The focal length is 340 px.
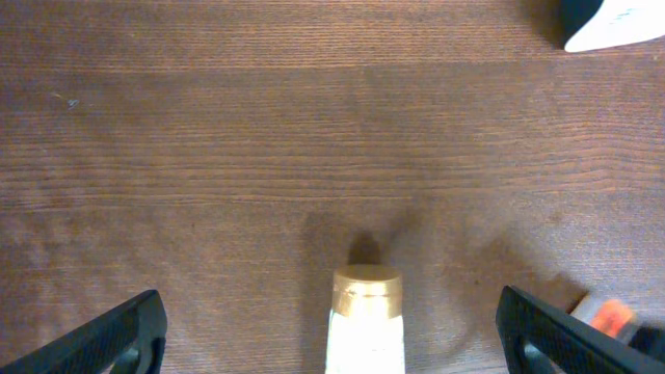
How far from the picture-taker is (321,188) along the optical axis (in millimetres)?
262

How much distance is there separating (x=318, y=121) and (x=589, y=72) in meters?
0.220

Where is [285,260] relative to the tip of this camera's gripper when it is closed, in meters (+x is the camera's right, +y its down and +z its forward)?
(-0.036, 0.022, 0.165)

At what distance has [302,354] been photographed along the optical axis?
0.258m

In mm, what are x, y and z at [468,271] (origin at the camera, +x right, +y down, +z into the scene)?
(104, 65, 261)

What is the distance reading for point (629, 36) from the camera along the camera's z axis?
252 millimetres

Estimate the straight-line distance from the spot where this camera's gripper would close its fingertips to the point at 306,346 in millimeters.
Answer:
187

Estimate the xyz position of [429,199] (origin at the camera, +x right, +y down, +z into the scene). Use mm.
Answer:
(75, 10, 263)

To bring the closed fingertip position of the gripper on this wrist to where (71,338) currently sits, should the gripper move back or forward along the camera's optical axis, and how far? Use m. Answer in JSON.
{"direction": "back", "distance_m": 0.030}

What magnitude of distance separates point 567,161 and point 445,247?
120mm

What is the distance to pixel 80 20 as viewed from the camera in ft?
0.860

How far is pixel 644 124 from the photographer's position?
10.48 inches

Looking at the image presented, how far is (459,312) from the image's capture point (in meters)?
0.261

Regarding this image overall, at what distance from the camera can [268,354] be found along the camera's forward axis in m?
0.258

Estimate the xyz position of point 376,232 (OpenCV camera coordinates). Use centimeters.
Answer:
(3.3, 3.4, 26.1)

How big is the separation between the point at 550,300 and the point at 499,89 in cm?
17.1

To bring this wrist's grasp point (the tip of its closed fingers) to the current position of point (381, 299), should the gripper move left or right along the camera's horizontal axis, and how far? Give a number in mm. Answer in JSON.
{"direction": "right", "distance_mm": 32}

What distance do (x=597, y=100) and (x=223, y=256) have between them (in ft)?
1.049

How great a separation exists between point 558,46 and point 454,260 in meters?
0.190

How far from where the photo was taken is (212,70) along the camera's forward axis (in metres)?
0.263

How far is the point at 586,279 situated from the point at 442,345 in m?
0.125

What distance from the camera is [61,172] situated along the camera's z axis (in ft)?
0.850
